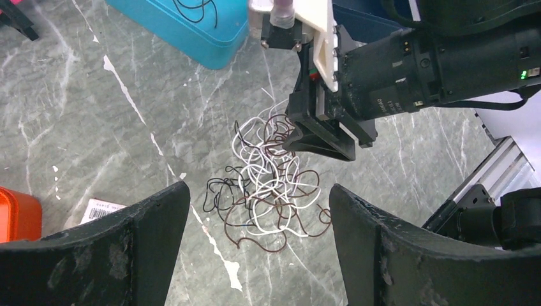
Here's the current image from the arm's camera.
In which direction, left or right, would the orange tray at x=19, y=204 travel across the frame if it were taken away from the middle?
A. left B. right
A
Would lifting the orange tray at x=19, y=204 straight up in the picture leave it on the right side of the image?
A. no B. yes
A
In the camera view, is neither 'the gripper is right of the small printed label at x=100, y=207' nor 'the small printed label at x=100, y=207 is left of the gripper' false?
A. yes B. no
A
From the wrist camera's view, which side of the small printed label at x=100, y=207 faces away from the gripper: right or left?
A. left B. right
A
